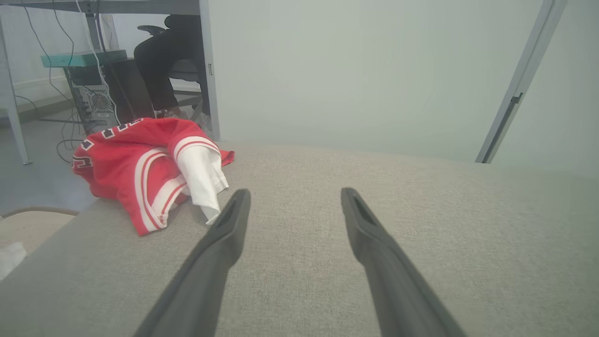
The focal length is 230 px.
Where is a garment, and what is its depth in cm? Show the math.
Position in the image: (135, 169)
Endpoints: (146, 117), (163, 228)
Size in the image = √((163 - 146)² + (228 - 117)²) = 112 px
Physical size ≈ 14.9 cm
Distance from the camera = focal length × physical size / size in the image = 230 × 14.9 / 112 = 30.6 cm
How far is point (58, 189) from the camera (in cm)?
101.2
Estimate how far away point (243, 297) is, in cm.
21.6
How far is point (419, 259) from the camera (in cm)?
25.7
